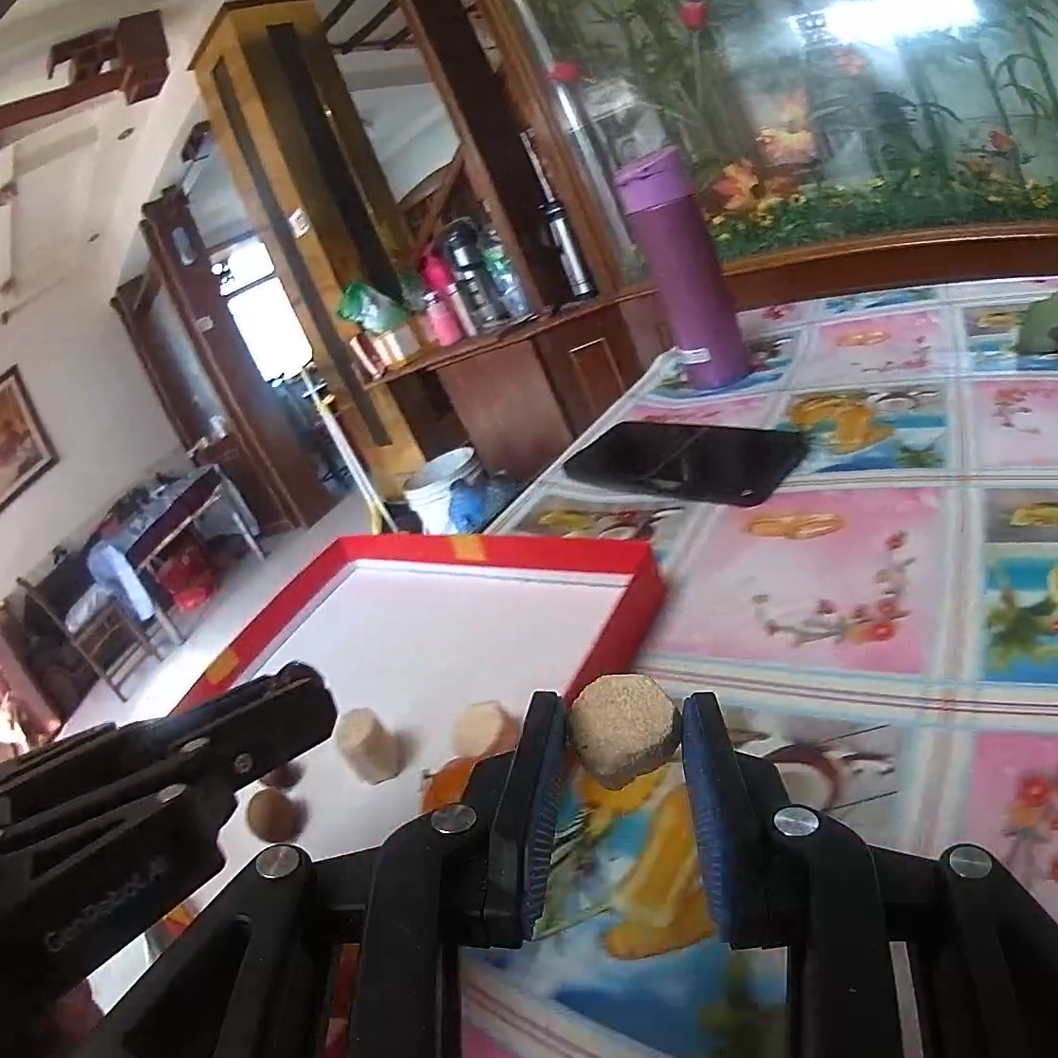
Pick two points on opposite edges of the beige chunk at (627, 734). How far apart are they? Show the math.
Actual span ≈ 2.3 cm
Edges: (596, 680), (649, 771)
Span in pixels = √((649 − 596)² + (771 − 680)²) = 105 px
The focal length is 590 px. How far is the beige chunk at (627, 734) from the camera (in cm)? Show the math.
Depth = focal length × actual span / span in pixels = 590 × 2.3 / 105 = 12.9 cm
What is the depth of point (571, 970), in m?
0.15
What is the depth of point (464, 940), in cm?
6.5
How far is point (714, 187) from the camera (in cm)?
116.0
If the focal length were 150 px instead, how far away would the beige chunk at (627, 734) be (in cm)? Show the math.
Depth = focal length × actual span / span in pixels = 150 × 2.3 / 105 = 3.3 cm
